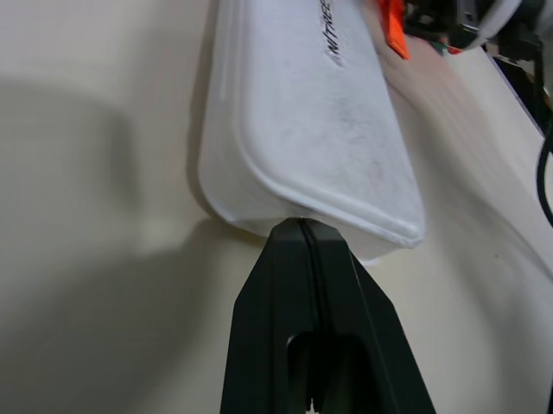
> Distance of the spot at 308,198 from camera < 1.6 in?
Nope
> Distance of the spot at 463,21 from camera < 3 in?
Nope
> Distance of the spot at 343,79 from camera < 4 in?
Nope
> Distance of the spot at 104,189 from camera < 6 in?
Yep
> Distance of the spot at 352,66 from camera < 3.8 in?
Nope
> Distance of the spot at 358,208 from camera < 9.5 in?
Yep
